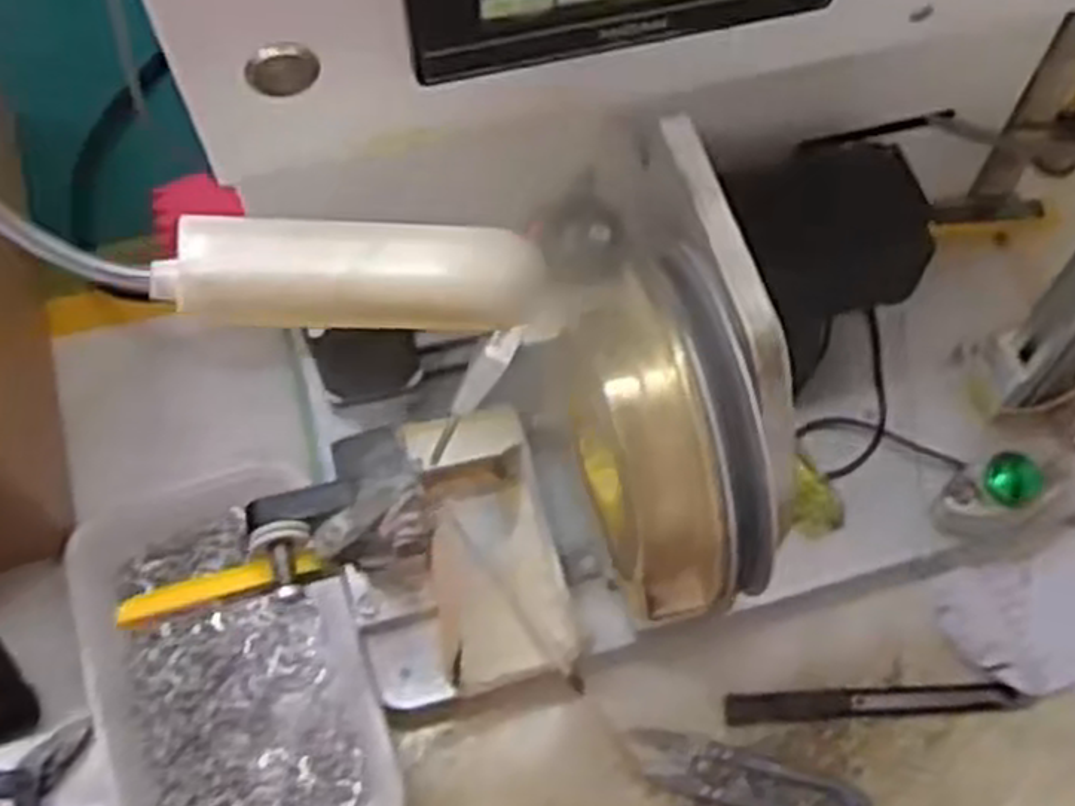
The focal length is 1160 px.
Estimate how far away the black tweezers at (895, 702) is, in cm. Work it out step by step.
Opposite edges: (724, 710), (1020, 692)
True size across the view ≈ 12.5 cm
Apparent size = √((1020 - 724)² + (710 - 692)²) = 297 px
Distance = focal length × true size / apparent size = 1160 × 12.5 / 297 = 48.8 cm
